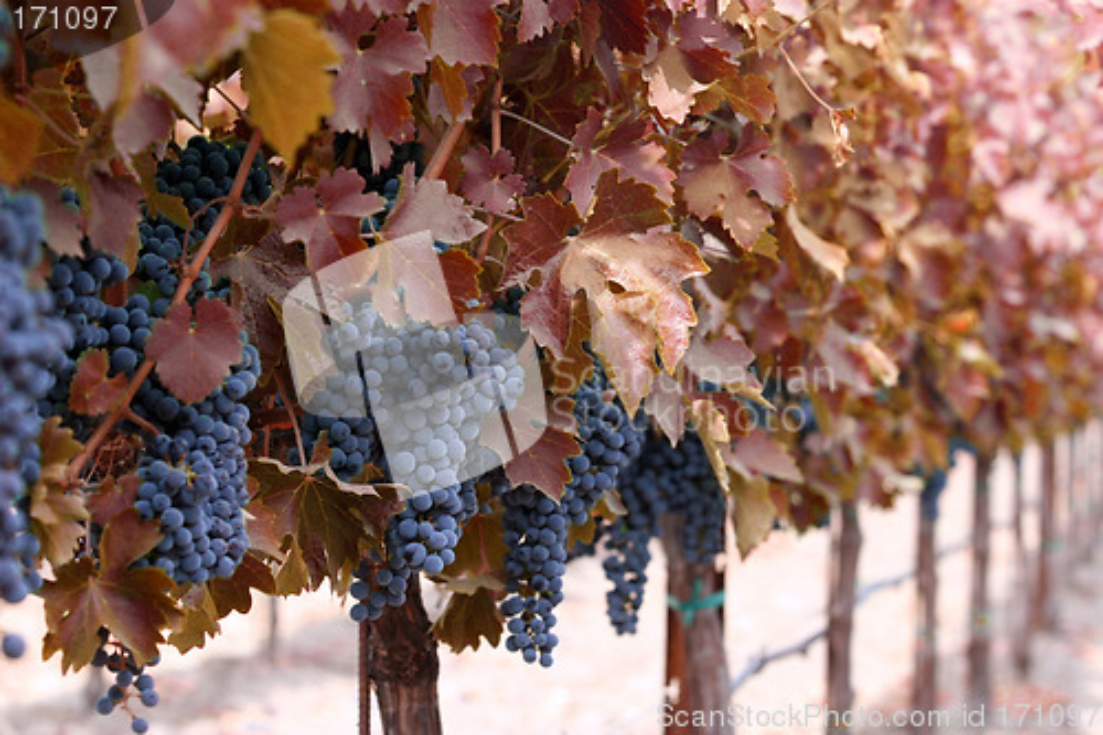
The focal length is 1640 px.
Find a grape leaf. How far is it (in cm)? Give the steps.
Position in the image: (609, 279)
Edge pixels: (548, 197), (671, 369)
Span in the image = √((671 − 548)² + (369 − 197)²) = 211 px
Real span ≈ 13.5 cm
Depth = focal length × real span ÷ span in the image = 1640 × 13.5 ÷ 211 = 104.9 cm
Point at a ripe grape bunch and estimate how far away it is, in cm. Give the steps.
Position in the image: (413, 433)
Edge pixels: (398, 605), (422, 323)
Span in the image = √((422 − 398)² + (605 − 323)²) = 283 px
Real span ≈ 17.7 cm
Depth = focal length × real span ÷ span in the image = 1640 × 17.7 ÷ 283 = 102.6 cm
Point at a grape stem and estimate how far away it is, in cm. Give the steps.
Position in the image: (175, 301)
Edge pixels: (73, 482), (259, 133)
Span in the image = √((259 − 73)² + (482 − 133)²) = 395 px
Real span ≈ 23.3 cm
Depth = focal length × real span ÷ span in the image = 1640 × 23.3 ÷ 395 = 96.7 cm
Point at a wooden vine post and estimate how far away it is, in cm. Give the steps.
Position in the image: (980, 588)
Edge pixels: (978, 705), (982, 453)
Span in the image = √((982 − 978)² + (705 − 453)²) = 252 px
Real span ≈ 54.3 cm
Depth = focal length × real span ÷ span in the image = 1640 × 54.3 ÷ 252 = 353.4 cm
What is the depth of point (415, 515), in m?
1.035
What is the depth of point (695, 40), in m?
1.116
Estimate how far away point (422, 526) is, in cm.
102.7
